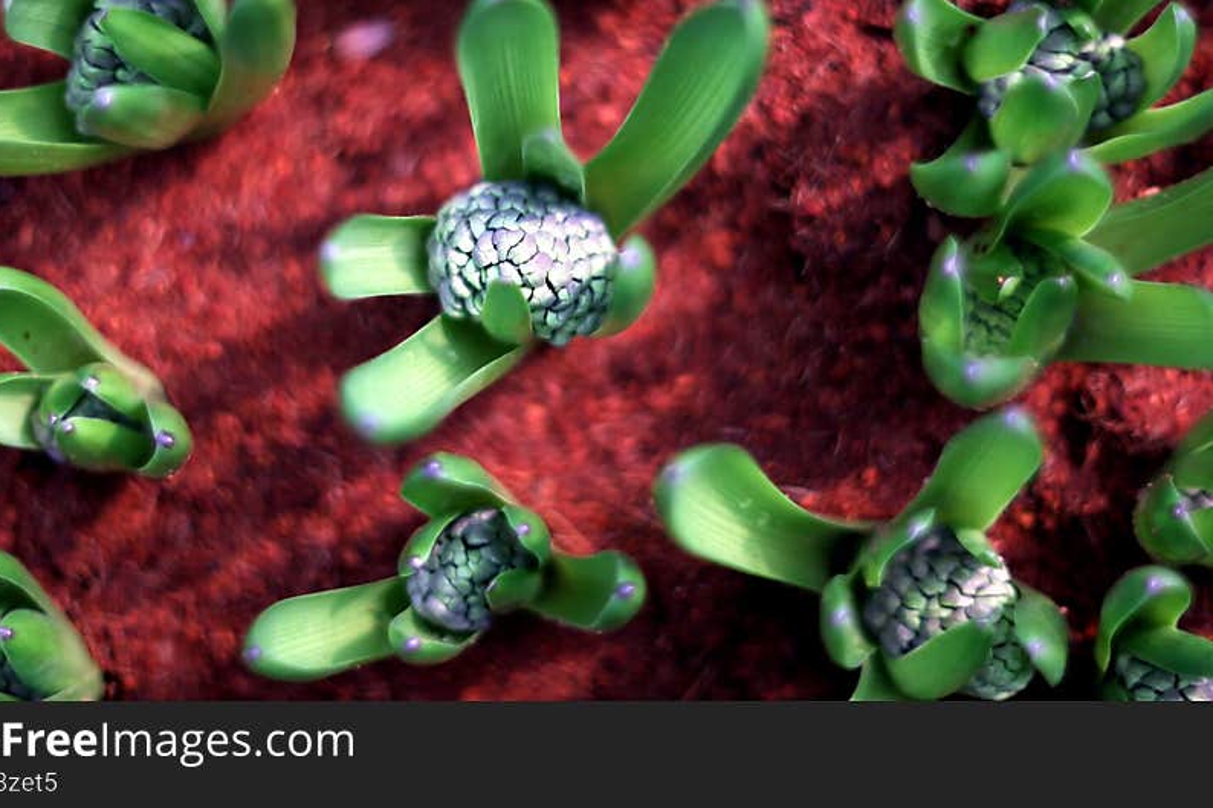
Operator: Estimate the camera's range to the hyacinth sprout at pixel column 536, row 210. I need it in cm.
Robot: 38.2 centimeters or so.
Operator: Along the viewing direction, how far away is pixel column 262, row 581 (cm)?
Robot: Looks like 41.1 centimeters.
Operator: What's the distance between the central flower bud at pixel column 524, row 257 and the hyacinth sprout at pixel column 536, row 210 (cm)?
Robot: About 1.0 centimeters.
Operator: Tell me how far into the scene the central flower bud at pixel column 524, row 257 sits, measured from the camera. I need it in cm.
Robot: The depth is 37.6 centimeters.
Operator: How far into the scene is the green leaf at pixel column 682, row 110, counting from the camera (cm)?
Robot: 36.2 centimeters or so.
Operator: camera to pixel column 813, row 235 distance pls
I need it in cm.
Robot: 40.5 centimeters.
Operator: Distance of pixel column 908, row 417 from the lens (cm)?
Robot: About 40.1 centimeters.
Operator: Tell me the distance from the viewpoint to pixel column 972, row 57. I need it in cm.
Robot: Maybe 39.2 centimeters.
